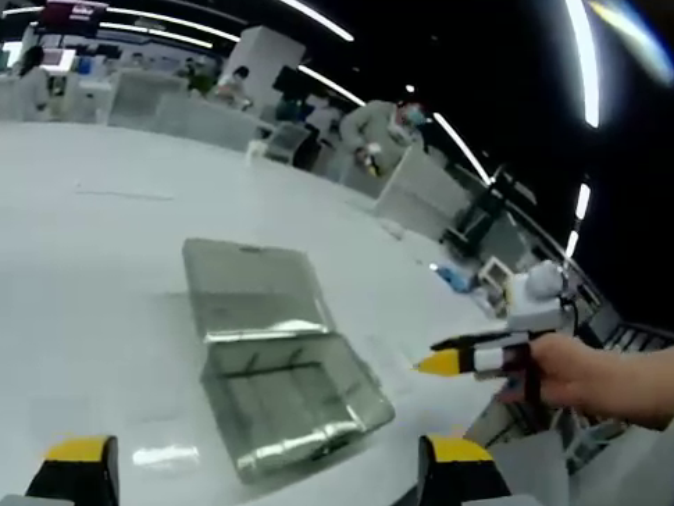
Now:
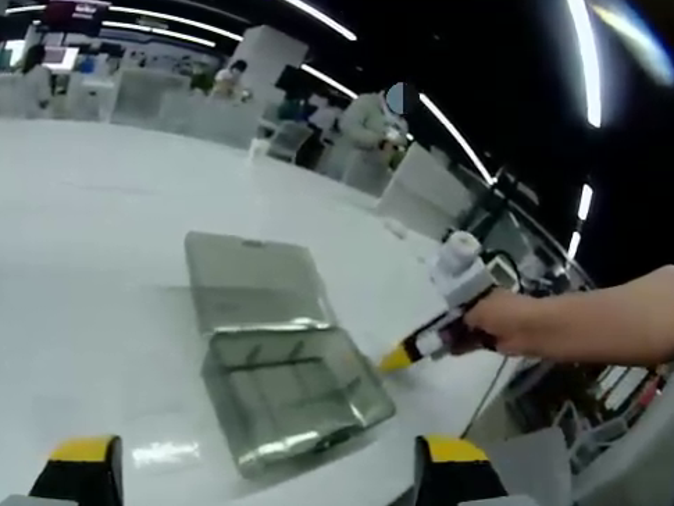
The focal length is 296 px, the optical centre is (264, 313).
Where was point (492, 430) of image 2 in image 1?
[492, 432]
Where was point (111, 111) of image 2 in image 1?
[109, 113]
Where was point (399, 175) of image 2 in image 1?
[397, 176]
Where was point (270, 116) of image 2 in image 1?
[267, 117]
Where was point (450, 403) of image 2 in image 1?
[449, 406]
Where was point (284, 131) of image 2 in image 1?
[281, 132]
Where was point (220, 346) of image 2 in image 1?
[219, 354]
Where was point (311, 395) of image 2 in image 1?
[310, 400]
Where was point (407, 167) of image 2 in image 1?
[405, 168]
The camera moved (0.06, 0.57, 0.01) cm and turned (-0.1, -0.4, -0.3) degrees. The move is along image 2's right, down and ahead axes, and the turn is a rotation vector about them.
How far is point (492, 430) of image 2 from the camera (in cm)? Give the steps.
In image 1: (492, 432)
Lens distortion: too large to triangulate
Estimated depth ~ 175.3 cm
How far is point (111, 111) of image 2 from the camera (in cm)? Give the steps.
In image 1: (109, 113)
Lens distortion: too large to triangulate
Estimated depth ~ 128.9 cm
